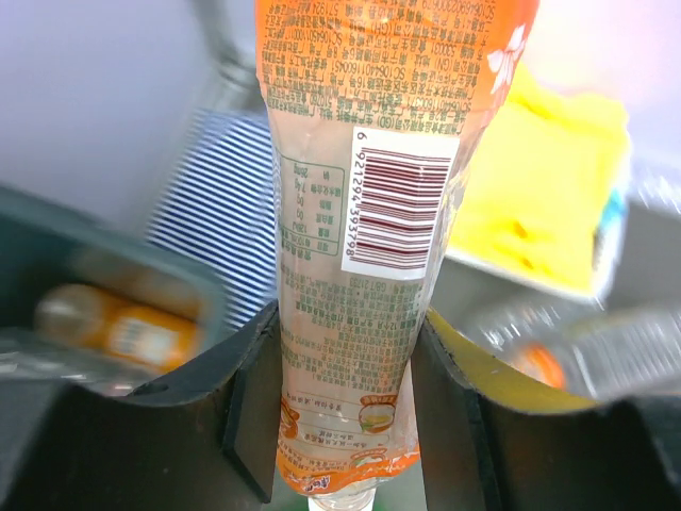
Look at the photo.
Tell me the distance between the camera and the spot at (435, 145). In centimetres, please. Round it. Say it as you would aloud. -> Nine centimetres.
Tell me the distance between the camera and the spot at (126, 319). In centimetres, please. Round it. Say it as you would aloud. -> Forty-one centimetres.
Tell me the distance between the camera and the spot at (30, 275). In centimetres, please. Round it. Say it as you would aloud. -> Thirty-nine centimetres.
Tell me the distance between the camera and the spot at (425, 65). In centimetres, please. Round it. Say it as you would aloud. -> Eight centimetres.
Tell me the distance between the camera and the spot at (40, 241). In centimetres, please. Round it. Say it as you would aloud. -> Thirty-five centimetres.
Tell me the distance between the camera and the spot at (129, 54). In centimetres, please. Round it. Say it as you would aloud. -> Forty-seven centimetres.
